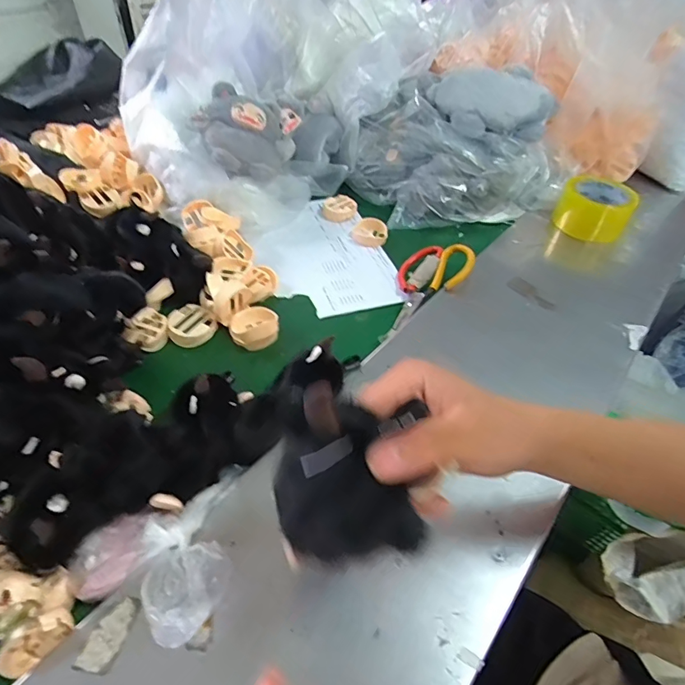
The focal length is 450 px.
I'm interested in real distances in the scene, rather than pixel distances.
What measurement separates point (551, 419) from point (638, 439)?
0.310 ft

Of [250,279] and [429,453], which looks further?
[250,279]

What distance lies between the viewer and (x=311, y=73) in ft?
2.80

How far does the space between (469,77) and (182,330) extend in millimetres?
645

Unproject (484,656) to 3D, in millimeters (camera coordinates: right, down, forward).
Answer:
(104, 230, 328)

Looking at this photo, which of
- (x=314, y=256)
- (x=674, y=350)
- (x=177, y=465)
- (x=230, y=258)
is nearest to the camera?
(x=177, y=465)

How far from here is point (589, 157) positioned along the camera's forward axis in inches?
30.76

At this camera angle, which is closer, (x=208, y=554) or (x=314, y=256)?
(x=208, y=554)

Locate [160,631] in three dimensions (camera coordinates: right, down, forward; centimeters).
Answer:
(-12.6, 20.0, 31.0)

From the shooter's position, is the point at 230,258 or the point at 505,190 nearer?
the point at 230,258

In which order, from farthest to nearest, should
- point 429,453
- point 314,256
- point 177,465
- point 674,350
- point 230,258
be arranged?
point 674,350 → point 314,256 → point 230,258 → point 177,465 → point 429,453

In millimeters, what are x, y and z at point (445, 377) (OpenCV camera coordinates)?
(60, 20, 261)

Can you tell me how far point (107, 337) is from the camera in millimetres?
463

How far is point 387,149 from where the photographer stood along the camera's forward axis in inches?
30.78

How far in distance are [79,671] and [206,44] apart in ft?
2.85

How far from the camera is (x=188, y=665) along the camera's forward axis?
1.040 ft

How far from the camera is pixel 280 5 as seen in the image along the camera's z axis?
0.82 m

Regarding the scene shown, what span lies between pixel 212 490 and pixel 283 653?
136 mm

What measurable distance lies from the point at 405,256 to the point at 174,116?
451 mm

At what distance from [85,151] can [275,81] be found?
1.204ft

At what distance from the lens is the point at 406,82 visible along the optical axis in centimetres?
79.2

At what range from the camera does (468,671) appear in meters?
0.32

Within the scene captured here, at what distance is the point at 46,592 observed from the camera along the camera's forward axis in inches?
13.69
